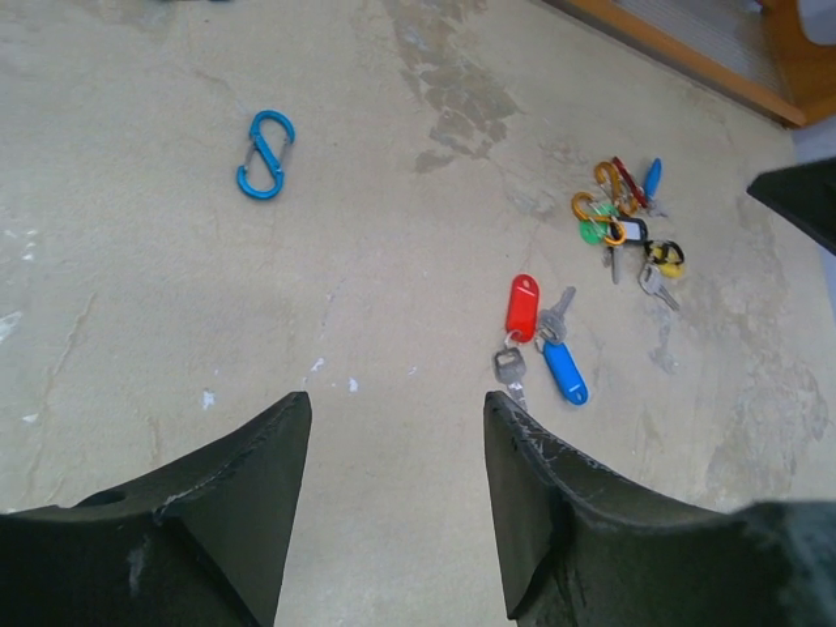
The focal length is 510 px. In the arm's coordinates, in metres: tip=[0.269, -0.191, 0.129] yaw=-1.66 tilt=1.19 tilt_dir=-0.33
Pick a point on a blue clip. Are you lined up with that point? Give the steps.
Blue clip: pixel (274, 162)
Where the gripper would land if it went straight down: (280, 428)
Gap right in the picture ≈ -0.018 m
Gap up in the picture ≈ 0.133 m
Picture right, in the arm's axes = (cos(yaw), sin(yaw)) = (cos(-1.66), sin(-1.66)) = (-0.089, -0.996)
Picture up, in the arm's axes = (-sin(yaw), cos(yaw)) = (0.996, -0.089)
Move = gap right * picture right + gap up * picture up = -0.018 * (-0.089, -0.996) + 0.133 * (0.996, -0.089) = (0.134, 0.006) m
Target = tip + move = (0.269, -0.191) + (0.134, 0.006) = (0.403, -0.185) m
Length of the move = sqrt(0.134^2 + 0.006^2) = 0.134 m
Lined up (within 0.02 m)? 0.134 >= 0.02, so no
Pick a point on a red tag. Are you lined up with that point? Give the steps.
Red tag: pixel (520, 323)
Where the gripper would land if it went straight down: (280, 428)
Gap right in the picture ≈ 0.147 m
Gap up in the picture ≈ 0.072 m
Picture right, in the arm's axes = (cos(yaw), sin(yaw)) = (cos(-1.66), sin(-1.66)) = (-0.089, -0.996)
Picture up, in the arm's axes = (-sin(yaw), cos(yaw)) = (0.996, -0.089)
Move = gap right * picture right + gap up * picture up = 0.147 * (-0.089, -0.996) + 0.072 * (0.996, -0.089) = (0.059, -0.153) m
Target = tip + move = (0.269, -0.191) + (0.059, -0.153) = (0.328, -0.344) m
Length of the move = sqrt(0.059^2 + (-0.153)^2) = 0.164 m
Lined up (within 0.02 m)? 0.164 >= 0.02, so no
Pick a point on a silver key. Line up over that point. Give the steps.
Silver key: pixel (651, 281)
Where the gripper would land if it went straight down: (280, 428)
Gap right in the picture ≈ 0.293 m
Gap up in the picture ≈ 0.130 m
Picture right, in the arm's axes = (cos(yaw), sin(yaw)) = (cos(-1.66), sin(-1.66)) = (-0.089, -0.996)
Picture up, in the arm's axes = (-sin(yaw), cos(yaw)) = (0.996, -0.089)
Move = gap right * picture right + gap up * picture up = 0.293 * (-0.089, -0.996) + 0.130 * (0.996, -0.089) = (0.103, -0.303) m
Target = tip + move = (0.269, -0.191) + (0.103, -0.303) = (0.372, -0.494) m
Length of the move = sqrt(0.103^2 + (-0.303)^2) = 0.320 m
Lined up to begin with (within 0.02 m)? 0.320 >= 0.02, so no
